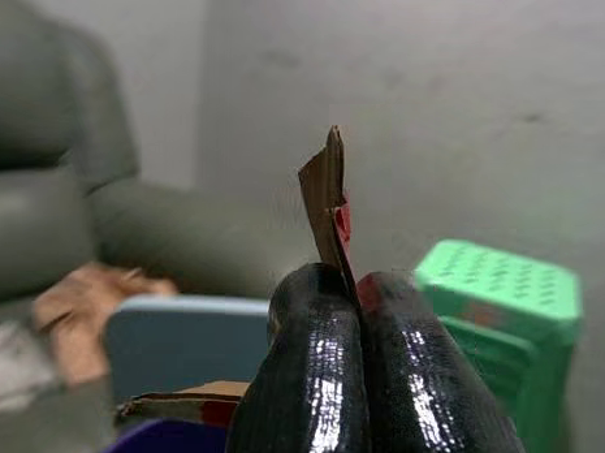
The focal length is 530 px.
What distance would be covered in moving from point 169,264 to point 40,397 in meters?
0.310

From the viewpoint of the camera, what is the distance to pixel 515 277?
33.61 inches

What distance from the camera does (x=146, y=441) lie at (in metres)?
0.441

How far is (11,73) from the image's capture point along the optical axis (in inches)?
37.76

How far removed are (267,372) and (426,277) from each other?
78.6cm

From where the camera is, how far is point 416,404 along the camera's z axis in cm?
6.0

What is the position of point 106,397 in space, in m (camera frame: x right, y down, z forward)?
(-0.269, 0.235, 0.709)

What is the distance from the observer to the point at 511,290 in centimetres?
80.7

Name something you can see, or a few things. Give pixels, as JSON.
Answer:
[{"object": "scrap", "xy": [331, 205]}]

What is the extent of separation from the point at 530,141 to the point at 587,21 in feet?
0.733

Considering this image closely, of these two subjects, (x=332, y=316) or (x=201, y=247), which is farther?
(x=201, y=247)

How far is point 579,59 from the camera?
0.936m

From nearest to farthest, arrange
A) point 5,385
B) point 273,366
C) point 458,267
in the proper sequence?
point 273,366 → point 5,385 → point 458,267

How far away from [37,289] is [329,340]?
1.022 meters

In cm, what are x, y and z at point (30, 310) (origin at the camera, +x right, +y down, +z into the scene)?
(-47.0, 14.6, 90.5)

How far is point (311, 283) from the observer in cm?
8.6

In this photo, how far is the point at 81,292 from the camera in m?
0.895

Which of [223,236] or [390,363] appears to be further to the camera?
[223,236]
